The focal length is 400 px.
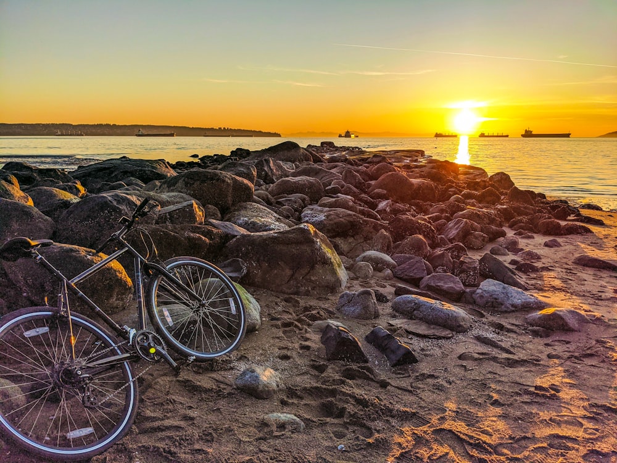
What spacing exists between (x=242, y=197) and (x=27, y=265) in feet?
14.8

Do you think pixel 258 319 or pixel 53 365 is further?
pixel 258 319

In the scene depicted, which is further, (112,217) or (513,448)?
(112,217)

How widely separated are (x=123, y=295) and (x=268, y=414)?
94.2 inches

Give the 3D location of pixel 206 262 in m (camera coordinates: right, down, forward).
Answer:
(-1.18, 0.36, 4.61)

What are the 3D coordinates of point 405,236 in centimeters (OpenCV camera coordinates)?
(225, 11, 922)

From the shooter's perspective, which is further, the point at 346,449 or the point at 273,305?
the point at 273,305

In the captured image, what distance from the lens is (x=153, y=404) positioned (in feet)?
11.5

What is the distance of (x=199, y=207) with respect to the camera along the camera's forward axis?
6.83m

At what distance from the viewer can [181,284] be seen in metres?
4.27

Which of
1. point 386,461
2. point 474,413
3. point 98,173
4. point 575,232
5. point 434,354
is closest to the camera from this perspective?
point 386,461

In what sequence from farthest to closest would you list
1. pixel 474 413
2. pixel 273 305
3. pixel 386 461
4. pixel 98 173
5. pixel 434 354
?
1. pixel 98 173
2. pixel 273 305
3. pixel 434 354
4. pixel 474 413
5. pixel 386 461

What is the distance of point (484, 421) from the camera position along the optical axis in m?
3.51

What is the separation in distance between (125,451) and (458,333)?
157 inches

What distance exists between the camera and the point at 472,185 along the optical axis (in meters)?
19.8

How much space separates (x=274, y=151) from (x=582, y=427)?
70.1ft

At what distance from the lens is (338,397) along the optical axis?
12.3 ft

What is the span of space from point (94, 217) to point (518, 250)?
898 centimetres

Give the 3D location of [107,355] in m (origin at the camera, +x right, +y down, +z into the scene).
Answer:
(-1.69, 1.04, 3.34)

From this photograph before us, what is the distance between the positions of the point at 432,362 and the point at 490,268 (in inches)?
138

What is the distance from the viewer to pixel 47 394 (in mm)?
3184

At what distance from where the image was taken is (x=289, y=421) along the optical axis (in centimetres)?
338

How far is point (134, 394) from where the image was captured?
10.8 ft
